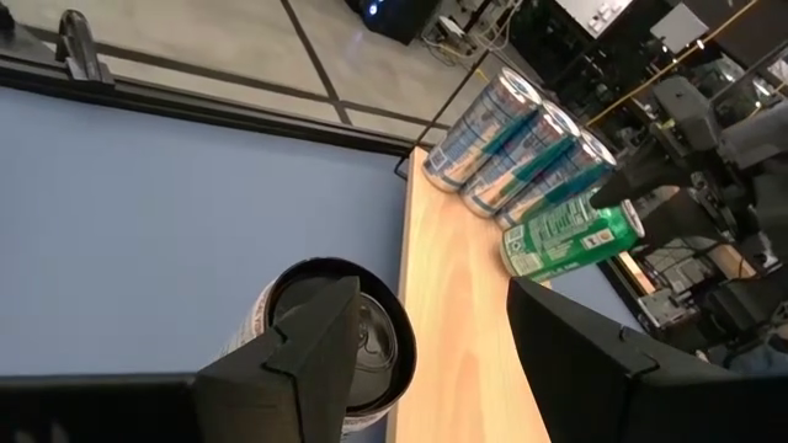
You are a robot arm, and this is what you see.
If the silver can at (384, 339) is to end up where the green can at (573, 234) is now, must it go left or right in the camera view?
Right.
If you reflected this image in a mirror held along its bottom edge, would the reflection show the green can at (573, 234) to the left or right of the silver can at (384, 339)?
Right.
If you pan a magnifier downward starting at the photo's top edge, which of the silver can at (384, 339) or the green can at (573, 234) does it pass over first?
The green can.
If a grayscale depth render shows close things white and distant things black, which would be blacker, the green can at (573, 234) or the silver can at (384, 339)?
The green can.
